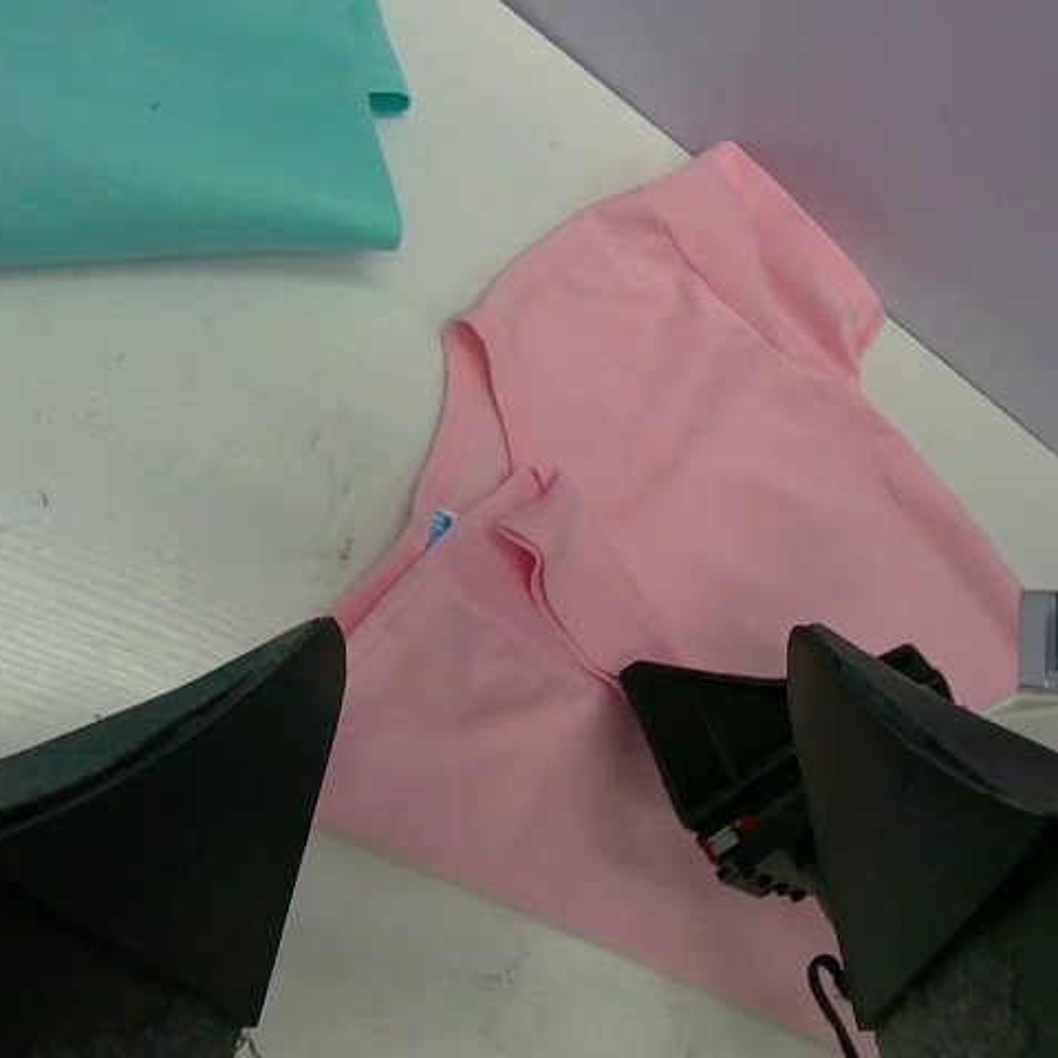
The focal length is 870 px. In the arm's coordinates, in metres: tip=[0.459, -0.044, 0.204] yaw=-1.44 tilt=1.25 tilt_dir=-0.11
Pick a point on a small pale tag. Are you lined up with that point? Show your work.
Small pale tag: pixel (441, 525)
Where the gripper would land if it went straight down: (275, 713)
Gap right in the image ~ 0.055 m
Gap up in the image ~ 0.076 m
Image right, in the arm's axes = (cos(yaw), sin(yaw)) = (cos(-1.44), sin(-1.44)) = (0.130, -0.991)
Image up, in the arm's axes = (-sin(yaw), cos(yaw)) = (0.991, 0.130)
Move = gap right * image right + gap up * image up = 0.055 * (0.130, -0.991) + 0.076 * (0.991, 0.130) = (0.082, -0.045) m
New position = tip + move = (0.459, -0.044) + (0.082, -0.045) = (0.541, -0.089) m
Length of the move = sqrt(0.082**2 + (-0.045)**2) = 0.094 m
Lined up (within 0.02 m)? 0.094 >= 0.02, so no
